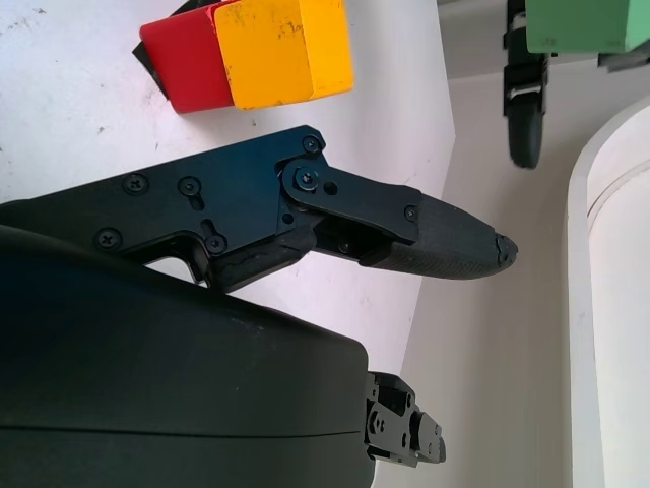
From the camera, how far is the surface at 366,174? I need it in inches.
I'd estimate 20.8 in.
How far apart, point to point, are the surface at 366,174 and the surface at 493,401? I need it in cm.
~68.1 cm
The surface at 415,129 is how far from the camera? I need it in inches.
Somewhere near 28.7 in.
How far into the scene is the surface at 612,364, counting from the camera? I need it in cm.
Around 89.9 cm.
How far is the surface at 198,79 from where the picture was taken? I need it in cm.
Roughly 21.6 cm from the viewpoint.
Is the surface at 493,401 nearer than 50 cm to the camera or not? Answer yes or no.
no
